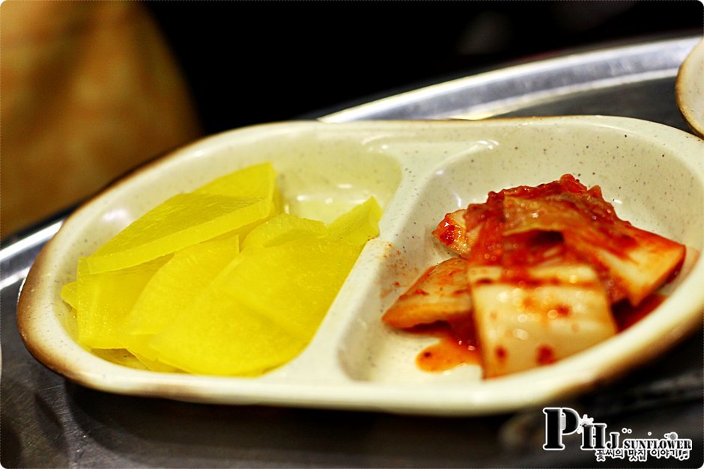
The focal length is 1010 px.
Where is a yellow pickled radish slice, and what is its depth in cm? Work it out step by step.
Pixel: (258, 309)
Edges: (167, 363), (357, 247)
Apparent span = sqrt((357 - 167)^2 + (363 - 247)^2) = 223 px
Real span: about 5.2 cm
Depth = focal length * real span / apparent span = 1010 * 5.2 / 223 = 23.6 cm
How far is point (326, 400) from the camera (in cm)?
20.5
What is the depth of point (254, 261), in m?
0.24
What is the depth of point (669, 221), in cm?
25.1
